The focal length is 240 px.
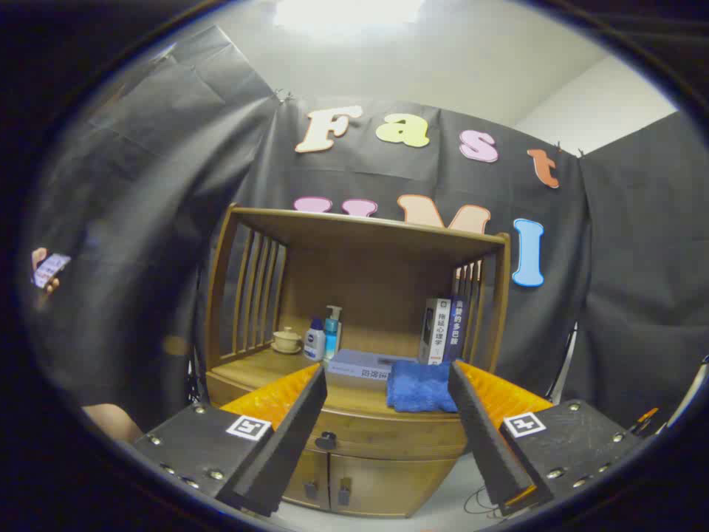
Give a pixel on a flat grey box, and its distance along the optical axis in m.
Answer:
(362, 365), 0.546 m

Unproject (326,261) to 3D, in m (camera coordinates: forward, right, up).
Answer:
(0.765, -0.089, 0.018)

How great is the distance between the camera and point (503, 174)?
2.627 feet

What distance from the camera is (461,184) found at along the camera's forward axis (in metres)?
0.81

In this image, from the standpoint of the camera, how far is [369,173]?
859 millimetres

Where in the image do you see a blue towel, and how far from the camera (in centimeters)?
(421, 386), 37.2 centimeters

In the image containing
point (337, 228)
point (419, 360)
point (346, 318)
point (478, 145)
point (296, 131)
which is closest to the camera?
point (337, 228)

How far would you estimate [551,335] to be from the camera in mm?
673

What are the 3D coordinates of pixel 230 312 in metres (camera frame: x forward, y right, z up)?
(0.804, -0.468, -0.191)

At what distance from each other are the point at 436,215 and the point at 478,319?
19.17 inches

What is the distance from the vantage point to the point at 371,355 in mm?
639

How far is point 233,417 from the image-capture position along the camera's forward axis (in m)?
0.07

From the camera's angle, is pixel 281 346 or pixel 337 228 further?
pixel 281 346

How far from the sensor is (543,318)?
26.39 inches

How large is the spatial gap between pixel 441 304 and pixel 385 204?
46.9cm

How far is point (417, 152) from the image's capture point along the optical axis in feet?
2.81

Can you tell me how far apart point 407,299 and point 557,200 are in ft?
2.81

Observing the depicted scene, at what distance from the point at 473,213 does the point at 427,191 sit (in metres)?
0.19

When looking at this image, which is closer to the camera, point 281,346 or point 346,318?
point 281,346
